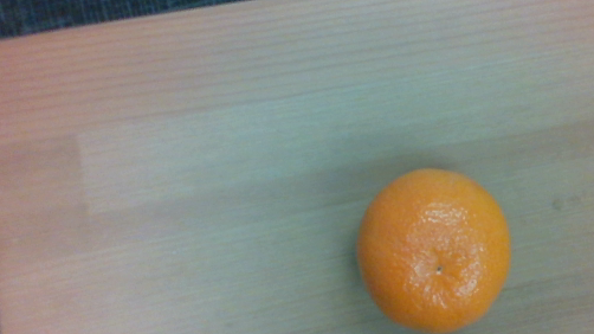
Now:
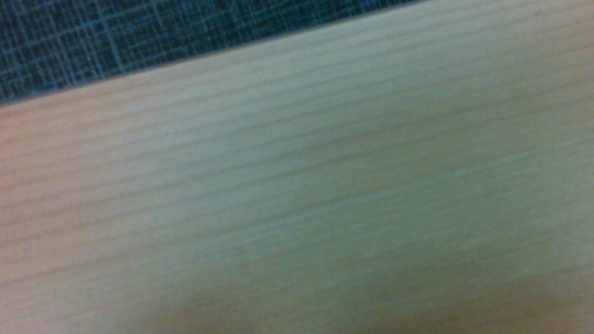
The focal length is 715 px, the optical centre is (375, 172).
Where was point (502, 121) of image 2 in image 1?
[432, 51]
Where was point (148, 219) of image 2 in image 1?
[221, 89]
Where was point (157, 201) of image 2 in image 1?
[227, 79]
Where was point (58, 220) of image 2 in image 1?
[170, 84]
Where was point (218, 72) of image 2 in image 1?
[267, 8]
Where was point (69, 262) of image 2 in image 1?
[174, 108]
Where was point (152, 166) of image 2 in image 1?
[225, 58]
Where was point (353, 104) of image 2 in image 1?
[344, 33]
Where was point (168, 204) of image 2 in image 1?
[233, 81]
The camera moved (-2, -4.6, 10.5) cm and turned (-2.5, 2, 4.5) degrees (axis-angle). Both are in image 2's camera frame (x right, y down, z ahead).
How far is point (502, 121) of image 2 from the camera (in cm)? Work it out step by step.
In image 1: (432, 51)
Lens distortion: small
Corrected for the turn = (432, 51) rotated by (2.5, -2, -4.5) degrees = (396, 16)
Parallax in x = 396 - 502 = -106 px
Pixels from centre = 396 - 375 = 21 px
Depth = (focal length · move right - pixels from centre · move ahead) / parallax = (715 · (-2) - 21 · 10.5) / (-106) = (-1430 - 220.5) / (-106) = -1650.5 / (-106) = 15.6 cm
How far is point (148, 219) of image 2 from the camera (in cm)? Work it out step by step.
In image 1: (221, 89)
Lens distortion: small
Corrected for the turn = (221, 89) rotated by (2.5, -2, -4.5) degrees = (186, 70)
Parallax in y = 70 - 219 = -149 px
Pixels from centre = 70 - 172 = -102 px
Depth = (focal length · move down - pixels from centre · move ahead) / parallax = (715 · (-4.6) - (-102) · 10.5) / (-149) = (-3289 - (-1071)) / (-149) = -2218 / (-149) = 14.9 cm
